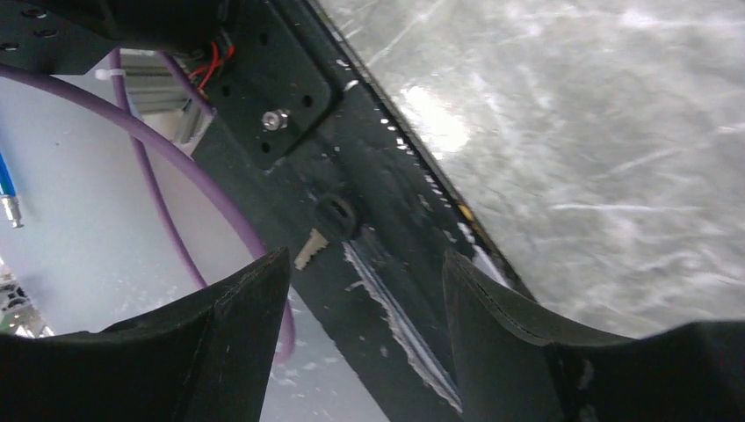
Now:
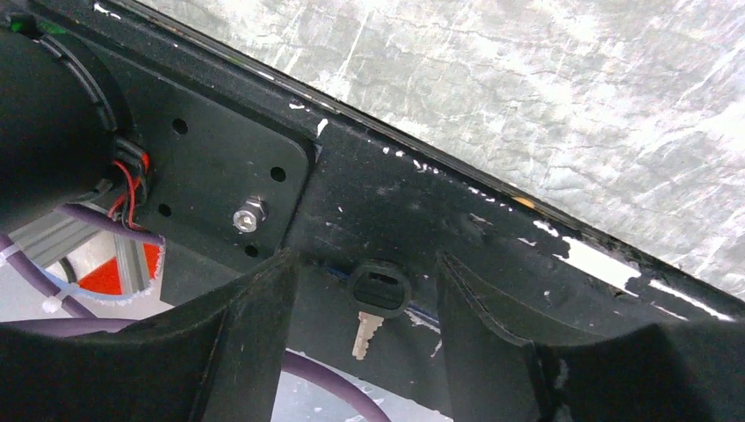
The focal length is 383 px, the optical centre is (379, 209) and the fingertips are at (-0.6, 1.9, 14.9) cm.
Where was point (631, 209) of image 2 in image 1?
[529, 248]
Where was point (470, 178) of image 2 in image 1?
[431, 169]
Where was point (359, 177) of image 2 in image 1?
[358, 131]
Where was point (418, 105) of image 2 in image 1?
[418, 100]
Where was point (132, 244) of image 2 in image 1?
[193, 106]
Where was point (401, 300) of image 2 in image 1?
[344, 231]
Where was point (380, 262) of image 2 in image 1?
[343, 197]
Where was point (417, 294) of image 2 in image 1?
[359, 239]
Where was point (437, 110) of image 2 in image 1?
[429, 109]
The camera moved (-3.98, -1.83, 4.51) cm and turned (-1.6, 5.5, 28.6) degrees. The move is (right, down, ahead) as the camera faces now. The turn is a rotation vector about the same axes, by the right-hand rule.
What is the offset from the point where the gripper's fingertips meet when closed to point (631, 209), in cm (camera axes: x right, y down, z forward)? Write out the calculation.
Match in image 1: (529, 248)
Lens distortion: small
Corrected for the turn = (529, 248) rotated by (1.6, -5.5, -28.6) degrees = (487, 171)
Shift in x = 487 - 631 = -144 px
Pixels from centre = 487 - 379 = 108 px
Depth = (focal length · move right - pixels from centre · move ahead) / shift = (383 · (-3.98) - 108 · 4.51) / (-144) = (-1524.34 - 487.08) / (-144) = -2011.42 / (-144) = 14.0 cm
Right of the camera = (x - centre x) · depth / focal length = (631 - 379) · 14.0 / 383 = 9.2 cm
Down from the camera = (y - centre y) · depth / focal length = (209 - 209) · 14.0 / 383 = 0.0 cm
From the fingertips = (right, down, depth) - fingertips = (9.2, 0.0, 14.0) - (-0.6, 1.9, 14.9) = (9.8, -1.9, -0.9) cm
Would the fingertips close on that exact spot? no
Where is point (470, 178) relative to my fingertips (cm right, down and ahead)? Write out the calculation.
Match in image 1: (431, 169)
Lens distortion: small
Corrected for the turn = (431, 169) rotated by (1.6, -5.5, -28.6) degrees = (368, 148)
Shift in x = 368 - 470 = -102 px
Pixels from centre = 368 - 379 = -11 px
Depth = (focal length · move right - pixels from centre · move ahead) / shift = (383 · (-3.98) - (-11) · 4.51) / (-102) = (-1524.34 - (-49.61)) / (-102) = -1474.73 / (-102) = 14.5 cm
Right of the camera = (x - centre x) · depth / focal length = (470 - 379) · 14.5 / 383 = 3.4 cm
Down from the camera = (y - centre y) · depth / focal length = (178 - 209) · 14.5 / 383 = -1.2 cm
From the fingertips = (right, down, depth) - fingertips = (3.4, -1.2, 14.5) - (-0.6, 1.9, 14.9) = (4.0, -3.1, -0.4) cm
Would the fingertips close on that exact spot? no
